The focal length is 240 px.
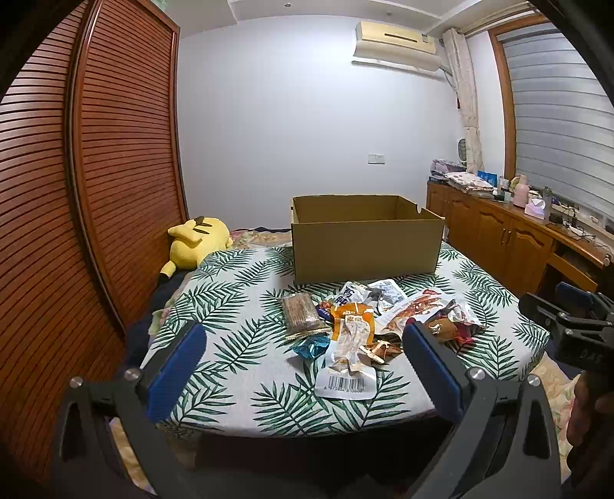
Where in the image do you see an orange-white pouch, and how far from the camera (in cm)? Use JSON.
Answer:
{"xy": [351, 345], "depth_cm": 27.8}

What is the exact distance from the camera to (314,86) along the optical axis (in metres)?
1.73

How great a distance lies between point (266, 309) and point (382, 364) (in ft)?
0.68

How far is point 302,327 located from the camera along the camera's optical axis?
1.062ft

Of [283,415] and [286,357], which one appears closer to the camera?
[283,415]

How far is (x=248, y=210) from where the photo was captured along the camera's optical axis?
2.18 m

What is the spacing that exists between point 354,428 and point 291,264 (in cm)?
38.5

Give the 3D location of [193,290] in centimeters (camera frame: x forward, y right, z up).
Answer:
(44.0, -22.8, -7.2)

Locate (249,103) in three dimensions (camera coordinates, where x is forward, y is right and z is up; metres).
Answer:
(1.751, -0.493, 1.350)

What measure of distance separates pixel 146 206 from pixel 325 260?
0.83m

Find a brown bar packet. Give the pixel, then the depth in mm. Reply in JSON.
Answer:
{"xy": [301, 316], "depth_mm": 333}

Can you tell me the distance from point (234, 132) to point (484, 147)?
92.17 inches

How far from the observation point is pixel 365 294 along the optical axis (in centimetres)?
37.5

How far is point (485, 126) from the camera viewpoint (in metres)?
1.46

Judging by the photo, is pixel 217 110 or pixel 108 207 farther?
pixel 217 110

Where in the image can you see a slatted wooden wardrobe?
[96,191]

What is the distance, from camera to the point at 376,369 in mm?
262

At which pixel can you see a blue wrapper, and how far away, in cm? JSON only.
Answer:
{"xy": [311, 348], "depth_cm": 27.5}

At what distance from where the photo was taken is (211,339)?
0.32m

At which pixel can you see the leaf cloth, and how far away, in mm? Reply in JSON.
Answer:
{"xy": [238, 307], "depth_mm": 391}

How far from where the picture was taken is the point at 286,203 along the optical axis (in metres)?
2.18

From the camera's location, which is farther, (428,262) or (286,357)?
(428,262)

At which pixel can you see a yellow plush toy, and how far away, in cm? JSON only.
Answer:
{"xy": [195, 241], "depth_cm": 96.9}
